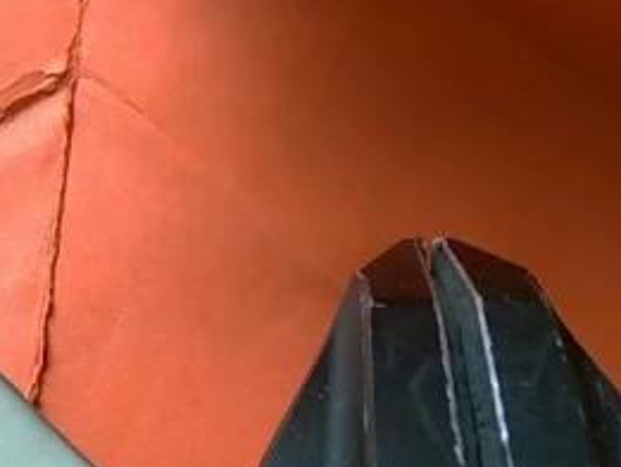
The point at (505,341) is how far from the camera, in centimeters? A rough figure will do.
7 centimeters.
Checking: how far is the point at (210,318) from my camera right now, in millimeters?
97 millimeters.
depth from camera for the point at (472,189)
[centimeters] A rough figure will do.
11 centimeters.
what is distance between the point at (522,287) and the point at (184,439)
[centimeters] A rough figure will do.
4 centimeters.
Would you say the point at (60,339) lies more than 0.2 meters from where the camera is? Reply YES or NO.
NO.
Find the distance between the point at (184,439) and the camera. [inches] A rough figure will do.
4 inches.
